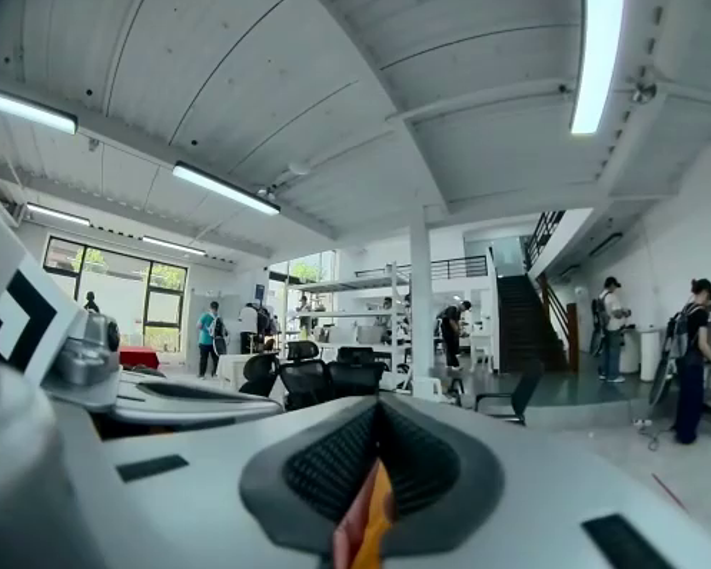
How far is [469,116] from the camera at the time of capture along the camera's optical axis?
4.647 ft

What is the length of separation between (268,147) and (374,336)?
271.4 cm

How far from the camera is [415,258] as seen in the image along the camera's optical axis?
2935 millimetres

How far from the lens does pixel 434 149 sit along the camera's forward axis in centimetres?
188.0

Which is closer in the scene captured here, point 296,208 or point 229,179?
point 229,179

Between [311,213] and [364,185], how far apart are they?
3.768ft

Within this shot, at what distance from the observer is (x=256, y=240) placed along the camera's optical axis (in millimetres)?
4449

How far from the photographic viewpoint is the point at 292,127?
67.94 inches

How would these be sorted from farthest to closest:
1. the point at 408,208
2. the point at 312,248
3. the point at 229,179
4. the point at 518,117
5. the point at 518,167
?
the point at 312,248 > the point at 408,208 > the point at 229,179 > the point at 518,167 > the point at 518,117

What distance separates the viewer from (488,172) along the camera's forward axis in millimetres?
2063

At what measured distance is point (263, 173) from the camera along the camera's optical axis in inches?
94.20

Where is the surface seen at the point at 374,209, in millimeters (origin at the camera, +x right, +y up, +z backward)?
(272, 1151, -3199)

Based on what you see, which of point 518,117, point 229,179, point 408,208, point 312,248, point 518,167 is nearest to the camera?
point 518,117

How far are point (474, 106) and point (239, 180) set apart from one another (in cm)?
268.6

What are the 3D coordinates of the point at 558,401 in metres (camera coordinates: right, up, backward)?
(2.577, -1.531, -1.885)

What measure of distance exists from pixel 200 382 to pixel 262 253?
119.73 inches

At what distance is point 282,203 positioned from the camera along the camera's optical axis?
301.6cm

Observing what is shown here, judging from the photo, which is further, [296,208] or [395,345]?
[296,208]

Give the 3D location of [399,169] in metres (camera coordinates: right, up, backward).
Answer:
(0.483, 1.310, -2.246)

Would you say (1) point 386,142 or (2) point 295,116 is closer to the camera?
(2) point 295,116

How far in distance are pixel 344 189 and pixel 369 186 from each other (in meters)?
0.345

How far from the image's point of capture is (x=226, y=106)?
1.422 meters

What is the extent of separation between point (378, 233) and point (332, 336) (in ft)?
5.729
